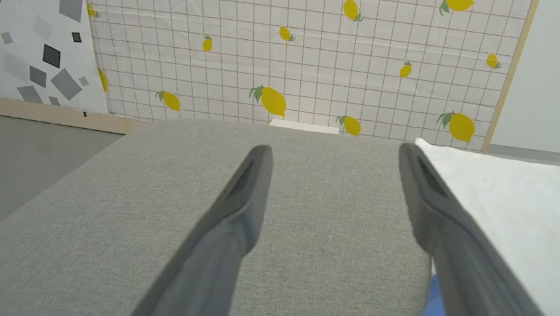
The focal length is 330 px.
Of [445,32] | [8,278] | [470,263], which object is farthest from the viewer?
[445,32]

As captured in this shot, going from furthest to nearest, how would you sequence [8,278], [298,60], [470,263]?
[298,60], [8,278], [470,263]

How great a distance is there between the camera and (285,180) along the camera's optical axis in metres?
0.395

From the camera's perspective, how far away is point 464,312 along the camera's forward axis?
0.066 meters

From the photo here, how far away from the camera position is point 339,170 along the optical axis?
1.353ft

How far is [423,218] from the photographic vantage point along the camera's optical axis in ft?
0.295

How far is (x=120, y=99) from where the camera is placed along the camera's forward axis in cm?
117.7

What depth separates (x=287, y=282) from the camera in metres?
0.275

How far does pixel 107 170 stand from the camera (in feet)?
1.415

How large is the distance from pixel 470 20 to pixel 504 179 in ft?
1.973

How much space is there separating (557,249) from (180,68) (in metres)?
1.039

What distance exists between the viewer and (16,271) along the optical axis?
0.294 m

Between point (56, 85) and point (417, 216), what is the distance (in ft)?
4.600

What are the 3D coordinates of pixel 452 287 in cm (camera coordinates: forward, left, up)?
(7.3, -4.0, -3.0)

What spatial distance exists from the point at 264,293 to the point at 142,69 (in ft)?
3.325

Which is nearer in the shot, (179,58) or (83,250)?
(83,250)

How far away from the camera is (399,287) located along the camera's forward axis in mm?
267

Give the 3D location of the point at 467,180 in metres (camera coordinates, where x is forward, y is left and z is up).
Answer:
(0.393, -0.239, -0.030)

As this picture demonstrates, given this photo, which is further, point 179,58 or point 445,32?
point 179,58

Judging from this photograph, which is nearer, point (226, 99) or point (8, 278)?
point (8, 278)

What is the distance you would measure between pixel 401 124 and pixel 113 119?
100.4 centimetres

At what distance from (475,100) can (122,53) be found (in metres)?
1.106

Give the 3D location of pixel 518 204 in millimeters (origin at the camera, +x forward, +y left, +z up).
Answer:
(350, -277, -55)
